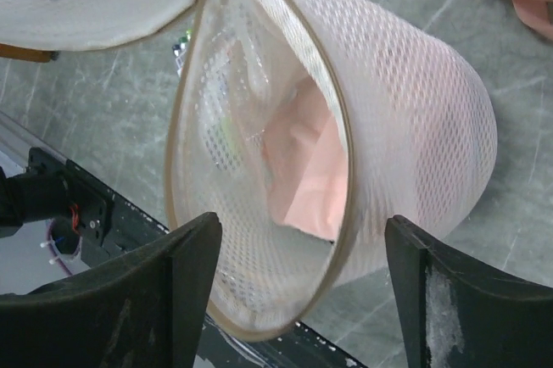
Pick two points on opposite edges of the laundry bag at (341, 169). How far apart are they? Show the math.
Actual size ≈ 17.7 cm
Edge pixels: (168, 134), (477, 198)
Size in pixels = √((477 - 168)² + (198 - 134)²) = 316 px
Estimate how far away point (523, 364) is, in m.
0.054
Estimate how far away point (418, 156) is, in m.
0.155
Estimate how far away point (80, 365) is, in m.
0.062
